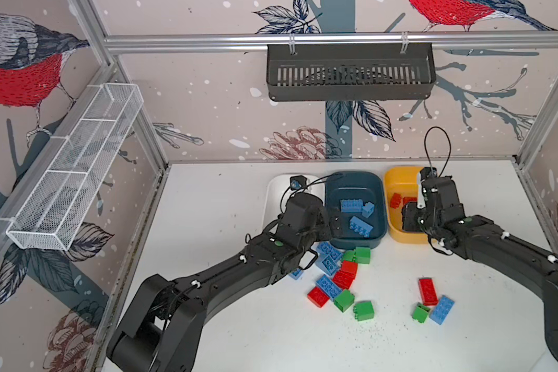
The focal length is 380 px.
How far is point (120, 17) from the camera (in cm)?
92.0
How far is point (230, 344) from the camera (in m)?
0.867
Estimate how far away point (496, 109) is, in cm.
114.6
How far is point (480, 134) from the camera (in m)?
1.209
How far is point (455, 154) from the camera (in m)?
1.275
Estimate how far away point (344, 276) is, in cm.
95.3
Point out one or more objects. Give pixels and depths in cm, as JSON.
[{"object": "blue lego in teal bin", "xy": [349, 204], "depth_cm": 109.8}, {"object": "green lego", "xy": [345, 299], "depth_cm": 90.6}, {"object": "blue lego", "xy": [439, 313], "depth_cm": 89.5}, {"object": "blue lego", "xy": [326, 282], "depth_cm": 94.5}, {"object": "white wire mesh basket", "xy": [51, 213], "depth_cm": 71.4}, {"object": "black hanging wire basket", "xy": [301, 71], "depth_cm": 95.6}]
